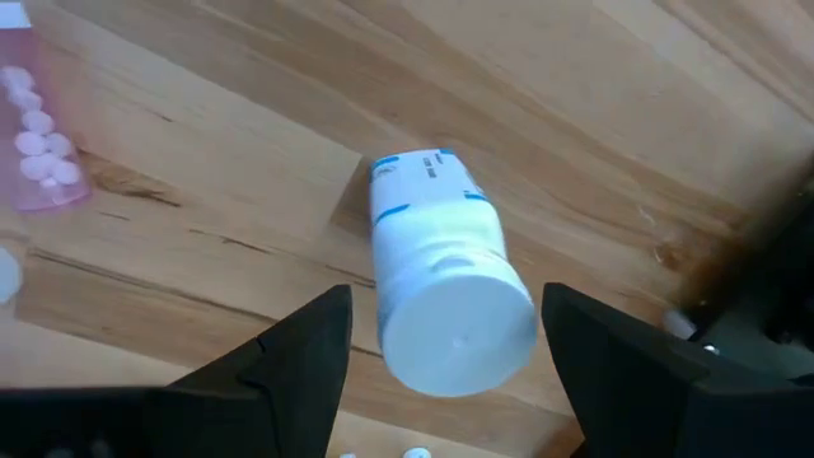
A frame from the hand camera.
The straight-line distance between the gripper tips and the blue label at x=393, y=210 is 3.2 cm.
